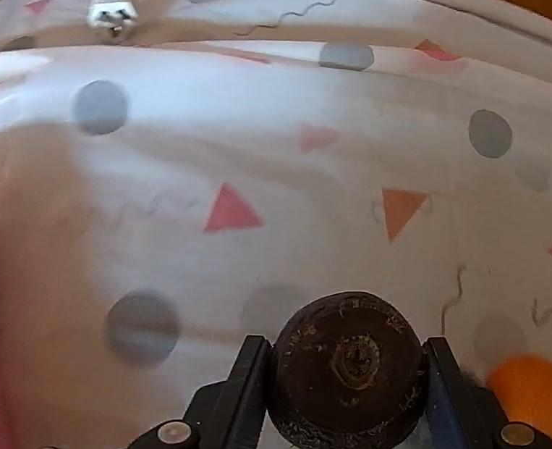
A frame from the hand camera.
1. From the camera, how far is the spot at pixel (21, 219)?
Approx. 18.8 cm.
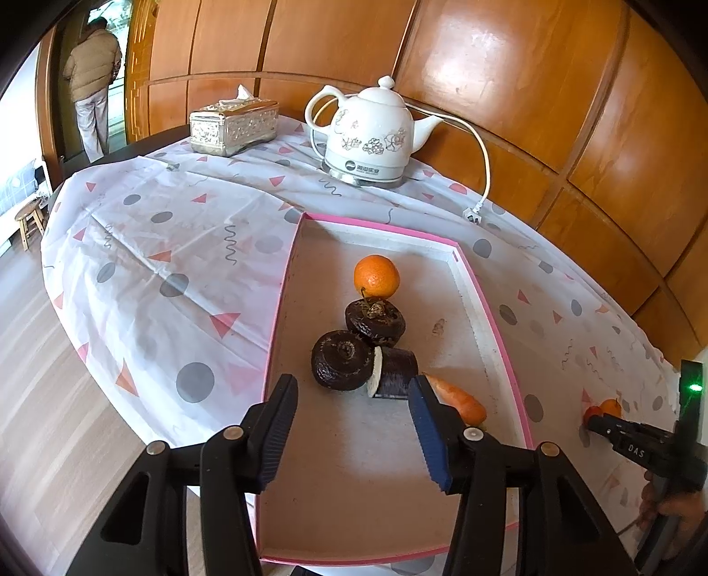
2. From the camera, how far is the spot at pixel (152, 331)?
Approx. 17.9 cm.
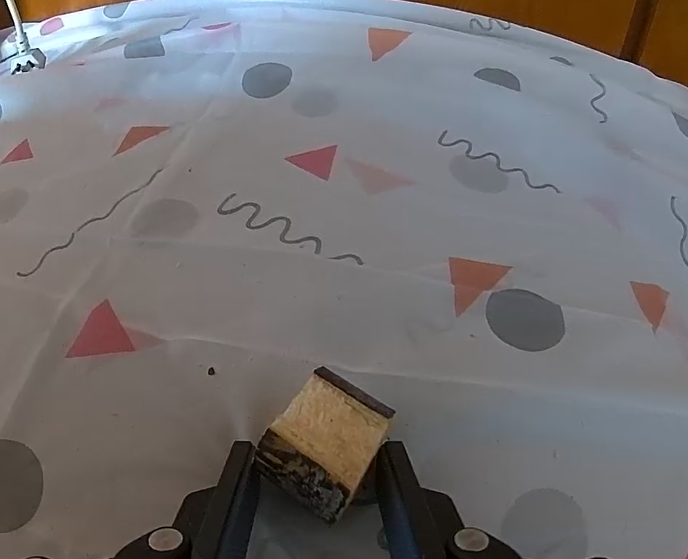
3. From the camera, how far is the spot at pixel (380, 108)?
Approx. 24.1 cm.
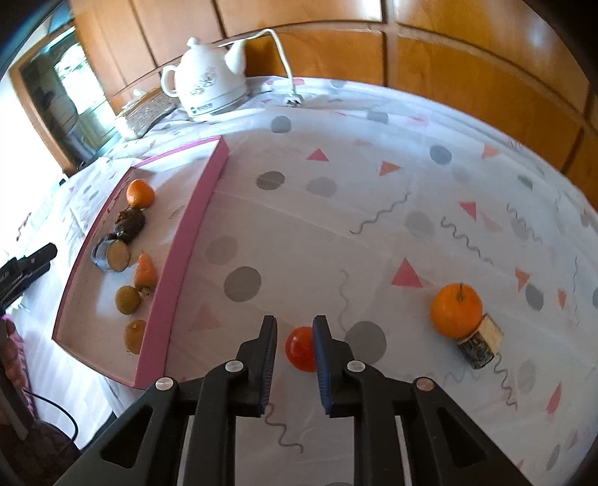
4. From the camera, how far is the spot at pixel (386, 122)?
Approx. 24.6 cm.
